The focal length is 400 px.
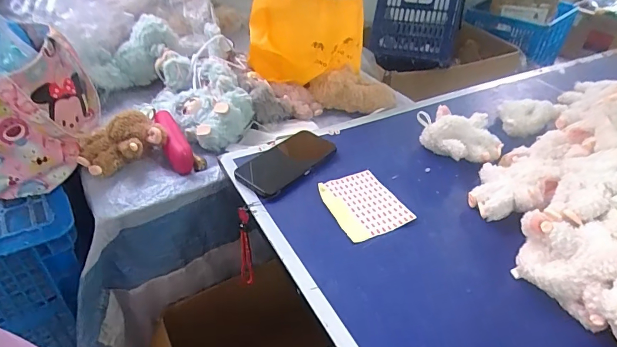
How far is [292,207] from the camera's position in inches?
21.98

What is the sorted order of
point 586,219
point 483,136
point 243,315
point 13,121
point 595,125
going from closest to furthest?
point 586,219, point 13,121, point 595,125, point 483,136, point 243,315

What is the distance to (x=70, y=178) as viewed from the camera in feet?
2.042

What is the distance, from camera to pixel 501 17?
6.630ft

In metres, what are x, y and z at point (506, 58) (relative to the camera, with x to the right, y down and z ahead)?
(0.771, -0.448, 1.547)

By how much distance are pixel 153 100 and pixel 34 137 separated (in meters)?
0.264

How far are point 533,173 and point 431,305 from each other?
24.3cm

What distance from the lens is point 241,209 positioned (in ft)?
1.815

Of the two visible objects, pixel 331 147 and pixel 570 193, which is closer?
pixel 570 193

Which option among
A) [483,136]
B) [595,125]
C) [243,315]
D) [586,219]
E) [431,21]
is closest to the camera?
[586,219]

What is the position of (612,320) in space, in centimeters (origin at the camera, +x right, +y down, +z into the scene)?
(27.9, 13.5, 36.4)

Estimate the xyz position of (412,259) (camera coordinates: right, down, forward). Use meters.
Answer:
(0.129, 0.107, 0.493)

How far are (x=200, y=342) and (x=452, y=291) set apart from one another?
47.9 centimetres

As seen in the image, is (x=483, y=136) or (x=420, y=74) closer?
(x=483, y=136)

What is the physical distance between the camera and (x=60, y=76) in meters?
0.579

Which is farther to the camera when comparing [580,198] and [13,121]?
[13,121]

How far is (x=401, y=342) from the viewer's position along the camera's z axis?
41.3cm

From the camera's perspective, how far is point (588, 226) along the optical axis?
17.24 inches

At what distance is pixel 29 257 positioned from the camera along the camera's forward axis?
0.530m

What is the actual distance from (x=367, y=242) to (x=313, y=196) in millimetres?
107

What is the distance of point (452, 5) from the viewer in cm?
150.6

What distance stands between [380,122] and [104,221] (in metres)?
0.491

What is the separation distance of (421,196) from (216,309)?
430mm
